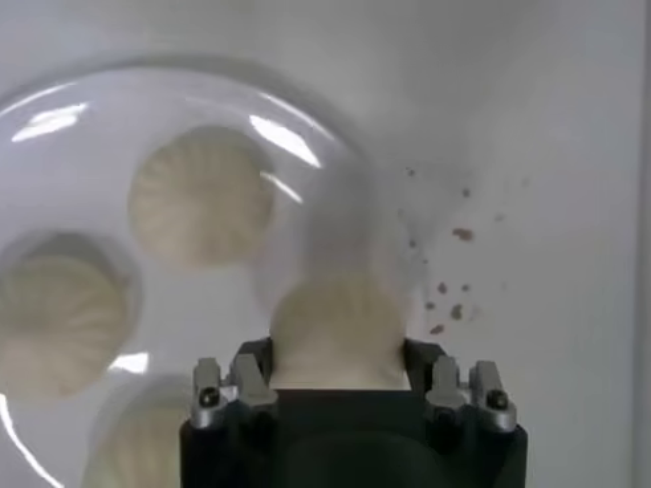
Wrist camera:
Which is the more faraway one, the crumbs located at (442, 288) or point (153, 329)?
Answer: the crumbs located at (442, 288)
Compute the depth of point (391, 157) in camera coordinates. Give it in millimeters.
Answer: approximately 320 mm
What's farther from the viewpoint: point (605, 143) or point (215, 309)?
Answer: point (605, 143)
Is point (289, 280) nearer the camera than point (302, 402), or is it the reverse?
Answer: point (302, 402)
